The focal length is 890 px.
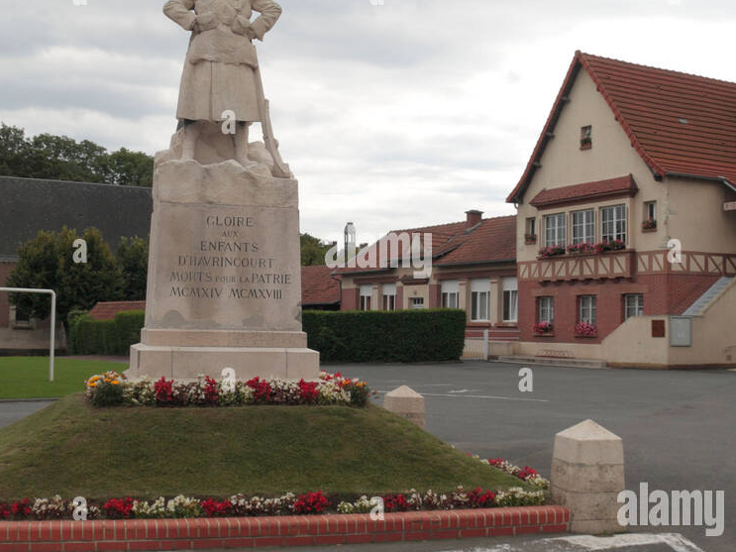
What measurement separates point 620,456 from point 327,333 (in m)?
29.6

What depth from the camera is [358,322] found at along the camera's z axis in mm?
37470

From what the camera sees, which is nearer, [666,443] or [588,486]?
[588,486]

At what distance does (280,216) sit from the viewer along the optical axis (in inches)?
444

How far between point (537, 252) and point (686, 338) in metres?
9.85

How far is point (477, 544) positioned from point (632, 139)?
30.0 meters

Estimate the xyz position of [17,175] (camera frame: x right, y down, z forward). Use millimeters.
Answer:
(-27225, -7751, 69665)

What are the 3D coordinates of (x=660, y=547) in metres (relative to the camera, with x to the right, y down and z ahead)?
(2.47, 2.30, 7.44)

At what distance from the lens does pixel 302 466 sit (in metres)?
8.40

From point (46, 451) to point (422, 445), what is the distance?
3.66 meters

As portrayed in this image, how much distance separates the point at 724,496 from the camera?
30.8 ft

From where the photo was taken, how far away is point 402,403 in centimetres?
1143

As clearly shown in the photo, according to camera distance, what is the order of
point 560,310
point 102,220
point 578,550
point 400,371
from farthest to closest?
point 102,220
point 560,310
point 400,371
point 578,550

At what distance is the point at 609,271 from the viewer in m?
35.9

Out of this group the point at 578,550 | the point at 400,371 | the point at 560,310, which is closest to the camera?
the point at 578,550

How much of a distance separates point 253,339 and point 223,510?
357 centimetres

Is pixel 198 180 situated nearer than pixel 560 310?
Yes

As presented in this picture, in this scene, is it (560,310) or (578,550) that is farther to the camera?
(560,310)

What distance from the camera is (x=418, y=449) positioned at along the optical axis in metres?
8.99

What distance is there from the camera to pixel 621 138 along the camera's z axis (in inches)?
1425

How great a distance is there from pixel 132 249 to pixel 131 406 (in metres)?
43.7

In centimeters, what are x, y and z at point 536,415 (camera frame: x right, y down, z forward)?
(317, 263, 1664)

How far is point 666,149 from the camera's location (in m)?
35.2
